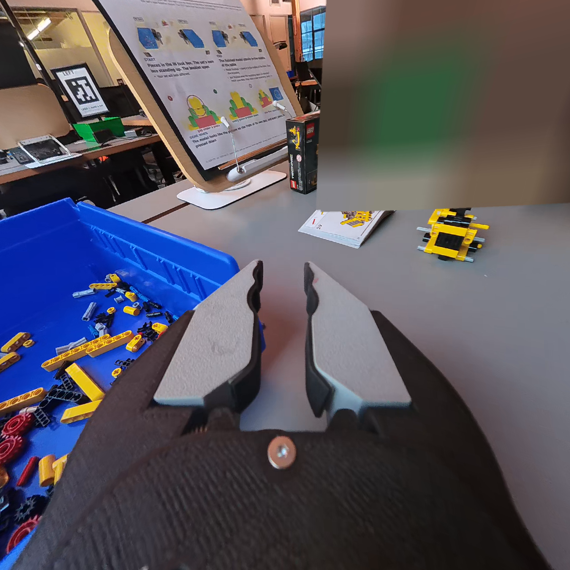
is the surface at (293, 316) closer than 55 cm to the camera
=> Yes
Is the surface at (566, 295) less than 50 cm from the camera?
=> Yes
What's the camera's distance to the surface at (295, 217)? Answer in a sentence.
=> Its depth is about 40.4 cm.
